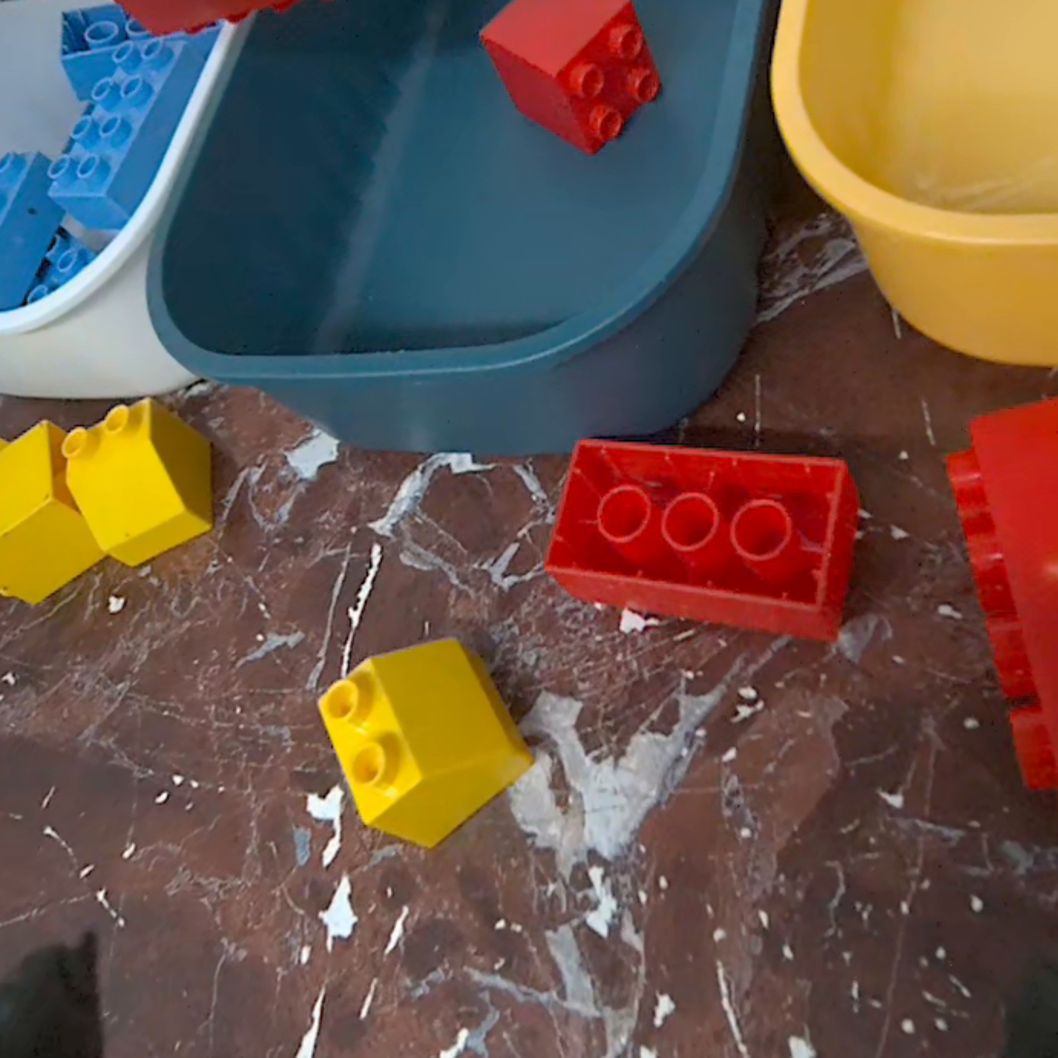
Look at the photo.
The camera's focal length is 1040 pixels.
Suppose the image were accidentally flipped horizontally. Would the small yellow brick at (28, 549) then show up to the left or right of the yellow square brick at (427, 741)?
Right.
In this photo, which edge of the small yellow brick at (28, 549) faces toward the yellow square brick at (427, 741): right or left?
Right.
